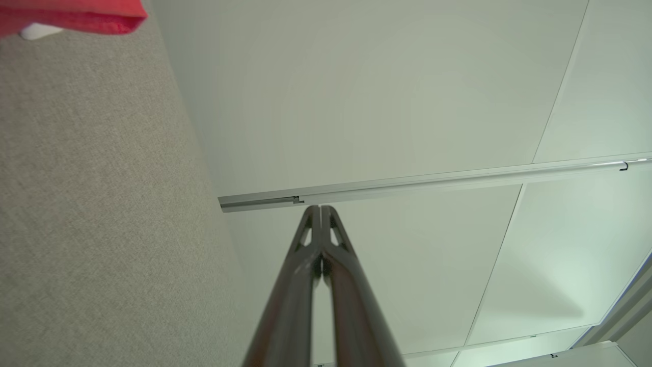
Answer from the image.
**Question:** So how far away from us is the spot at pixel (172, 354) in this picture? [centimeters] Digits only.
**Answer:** 23.9

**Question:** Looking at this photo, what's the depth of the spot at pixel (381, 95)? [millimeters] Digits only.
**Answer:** 488

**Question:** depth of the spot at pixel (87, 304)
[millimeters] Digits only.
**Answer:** 156

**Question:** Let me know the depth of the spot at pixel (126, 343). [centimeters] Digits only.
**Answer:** 18.4

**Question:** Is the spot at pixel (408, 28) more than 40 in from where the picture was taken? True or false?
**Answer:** false

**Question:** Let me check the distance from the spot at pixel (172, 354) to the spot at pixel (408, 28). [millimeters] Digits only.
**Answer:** 557

